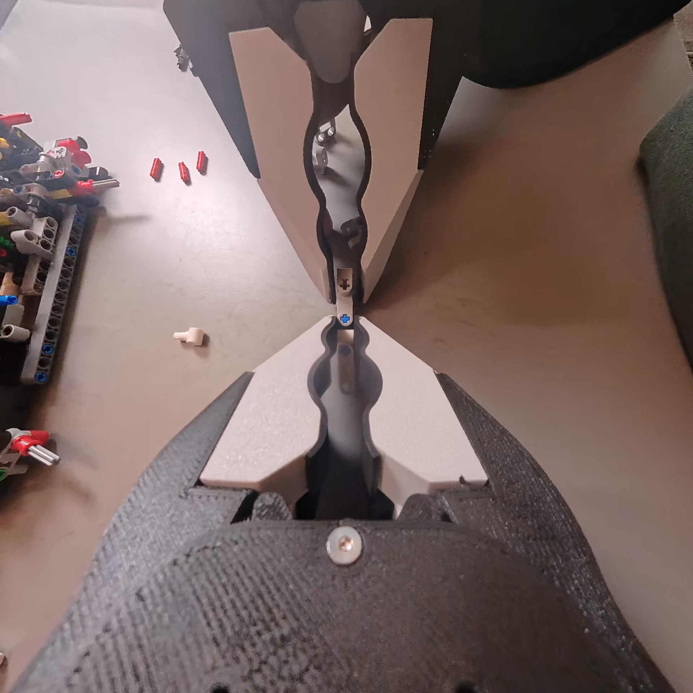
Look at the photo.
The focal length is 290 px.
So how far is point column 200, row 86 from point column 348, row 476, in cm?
About 30.2 centimeters
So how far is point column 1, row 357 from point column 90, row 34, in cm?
About 31.1 centimeters
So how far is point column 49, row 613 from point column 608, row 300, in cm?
About 30.3 centimeters
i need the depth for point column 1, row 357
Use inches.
About 6.2 inches
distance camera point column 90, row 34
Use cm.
About 26.4 centimeters
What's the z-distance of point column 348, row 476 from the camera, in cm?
About 13.6 centimeters
